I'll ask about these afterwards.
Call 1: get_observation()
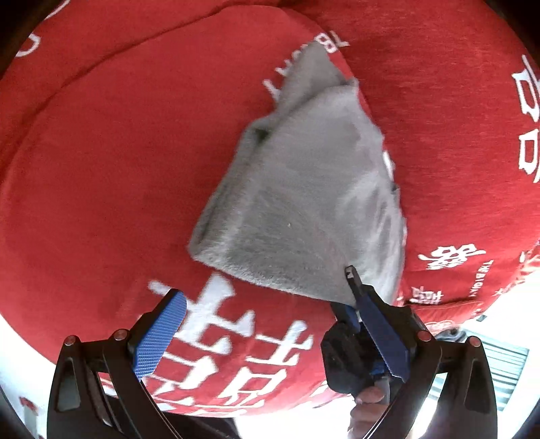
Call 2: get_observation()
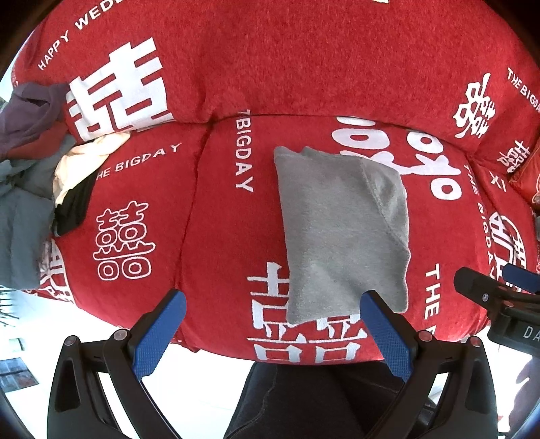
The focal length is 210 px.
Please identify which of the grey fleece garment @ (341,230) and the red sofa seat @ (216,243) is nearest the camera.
grey fleece garment

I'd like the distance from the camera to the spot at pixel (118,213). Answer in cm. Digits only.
41

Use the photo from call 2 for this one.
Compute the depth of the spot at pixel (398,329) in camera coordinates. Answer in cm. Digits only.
7

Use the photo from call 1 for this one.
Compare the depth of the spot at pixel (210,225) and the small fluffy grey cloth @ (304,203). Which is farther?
small fluffy grey cloth @ (304,203)

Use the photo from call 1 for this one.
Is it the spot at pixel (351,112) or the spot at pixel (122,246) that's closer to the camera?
spot at pixel (122,246)

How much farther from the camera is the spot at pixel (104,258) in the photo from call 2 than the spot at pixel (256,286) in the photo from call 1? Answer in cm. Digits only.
22

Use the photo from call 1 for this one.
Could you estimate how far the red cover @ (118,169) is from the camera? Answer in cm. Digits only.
10

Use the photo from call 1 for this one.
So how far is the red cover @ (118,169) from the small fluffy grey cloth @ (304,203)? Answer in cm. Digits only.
14

